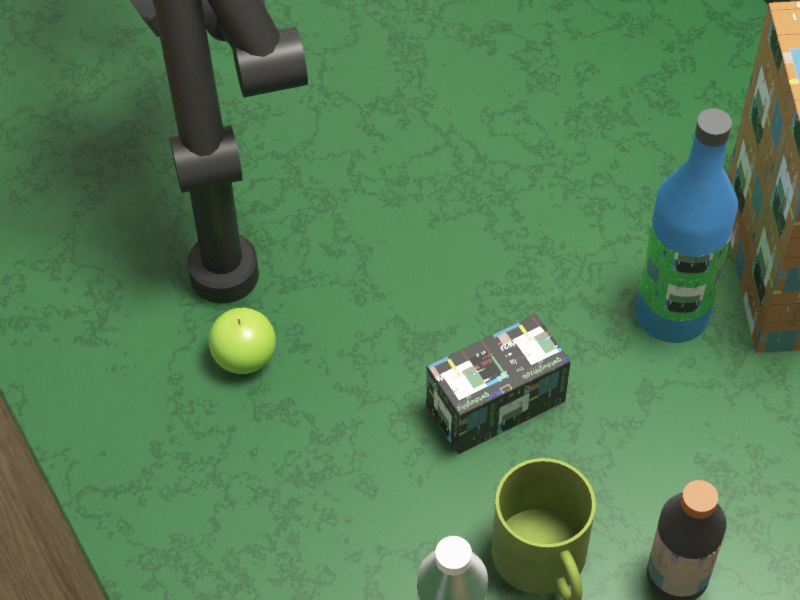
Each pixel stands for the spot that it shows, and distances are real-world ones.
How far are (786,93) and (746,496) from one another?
0.386m

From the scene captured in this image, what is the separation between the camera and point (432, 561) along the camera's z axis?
1458mm

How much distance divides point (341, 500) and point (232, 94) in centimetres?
53.0

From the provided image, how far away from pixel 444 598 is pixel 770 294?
18.09 inches

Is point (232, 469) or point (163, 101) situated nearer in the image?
point (232, 469)

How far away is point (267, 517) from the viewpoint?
163.8 cm

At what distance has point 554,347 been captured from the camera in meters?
1.654

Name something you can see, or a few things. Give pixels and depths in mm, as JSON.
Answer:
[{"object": "bottle", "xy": [686, 543], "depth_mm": 1494}]

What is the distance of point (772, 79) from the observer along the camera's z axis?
1.603 meters

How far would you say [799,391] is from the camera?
5.618ft

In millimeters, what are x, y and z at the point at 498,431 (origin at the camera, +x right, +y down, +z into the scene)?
(96, 128, 1680)

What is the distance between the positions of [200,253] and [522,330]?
34.3 cm

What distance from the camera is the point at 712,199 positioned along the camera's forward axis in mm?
1574

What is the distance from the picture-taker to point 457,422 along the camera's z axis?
1629mm

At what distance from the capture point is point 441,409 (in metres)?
1.660

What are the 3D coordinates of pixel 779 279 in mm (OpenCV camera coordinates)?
(359, -19, 1630)

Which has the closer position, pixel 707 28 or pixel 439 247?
pixel 439 247
